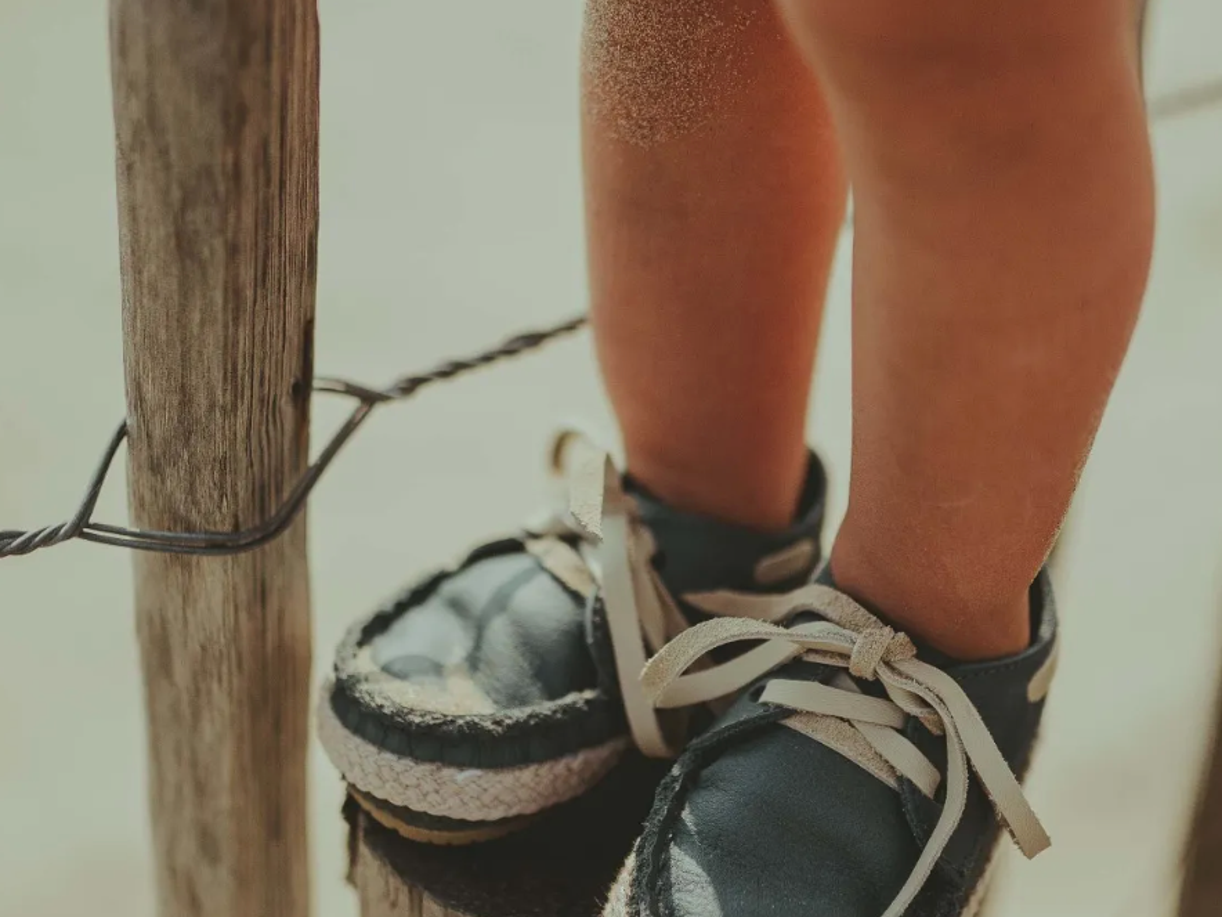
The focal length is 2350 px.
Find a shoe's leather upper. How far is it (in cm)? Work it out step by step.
Pixel: (535, 639)
Opposite edges: (343, 722), (821, 517)
Apparent size = sqrt((821 - 343)^2 + (722 - 517)^2) = 520 px
True size ≈ 11.6 cm
Depth = focal length * true size / apparent size = 2350 * 11.6 / 520 = 52.4 cm
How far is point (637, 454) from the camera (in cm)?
55.7
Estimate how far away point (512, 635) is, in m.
0.525
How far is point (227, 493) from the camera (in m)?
0.491
